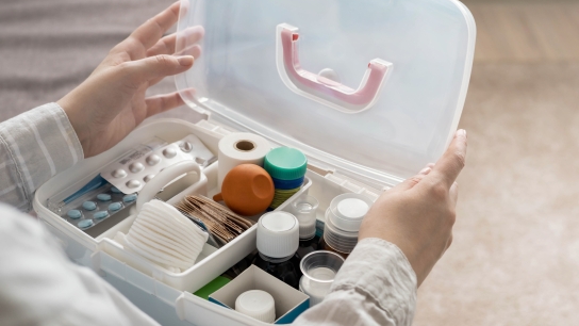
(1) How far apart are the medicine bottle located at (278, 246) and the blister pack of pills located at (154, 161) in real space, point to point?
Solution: Approx. 19 cm
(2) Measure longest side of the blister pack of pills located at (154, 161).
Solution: Approx. 10 cm
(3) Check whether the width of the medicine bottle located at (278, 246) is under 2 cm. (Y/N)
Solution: N
